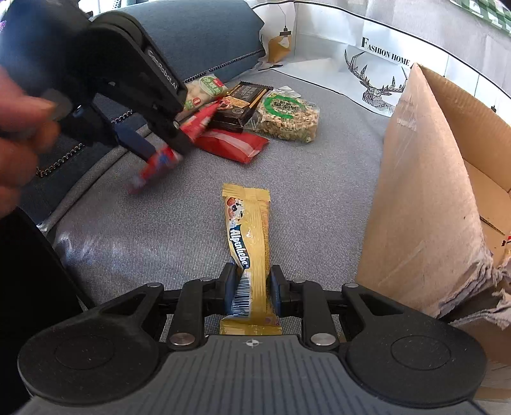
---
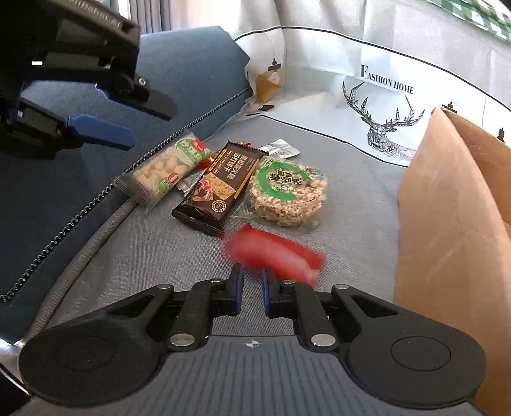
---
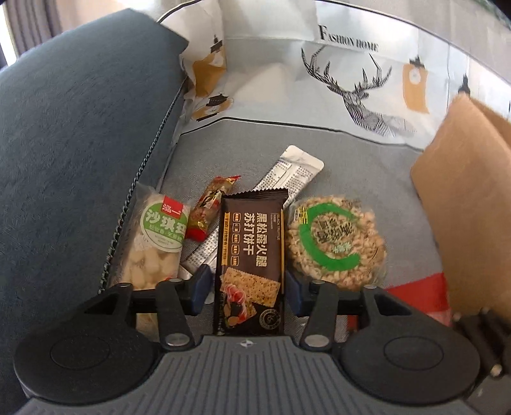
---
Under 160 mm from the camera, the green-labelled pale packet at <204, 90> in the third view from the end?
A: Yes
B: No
B
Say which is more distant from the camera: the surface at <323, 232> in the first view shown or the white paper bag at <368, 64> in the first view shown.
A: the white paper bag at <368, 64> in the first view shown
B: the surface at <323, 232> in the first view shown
A
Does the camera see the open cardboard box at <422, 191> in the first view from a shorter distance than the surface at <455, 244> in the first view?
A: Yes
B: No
B
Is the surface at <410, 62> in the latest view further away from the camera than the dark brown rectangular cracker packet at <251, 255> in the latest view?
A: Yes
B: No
A
